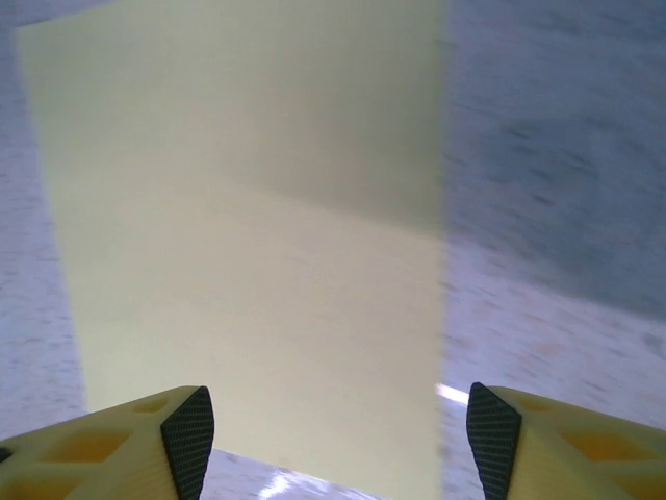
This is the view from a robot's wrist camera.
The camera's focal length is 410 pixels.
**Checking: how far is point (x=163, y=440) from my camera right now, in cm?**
approximately 6.9 cm

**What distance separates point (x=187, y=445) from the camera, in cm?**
approximately 8.0 cm

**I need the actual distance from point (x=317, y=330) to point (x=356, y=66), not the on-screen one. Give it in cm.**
approximately 9.3 cm

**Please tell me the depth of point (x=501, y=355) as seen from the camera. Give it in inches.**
approximately 5.1 in

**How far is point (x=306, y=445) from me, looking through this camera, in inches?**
approximately 6.7 in

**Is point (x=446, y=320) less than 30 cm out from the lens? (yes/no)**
yes

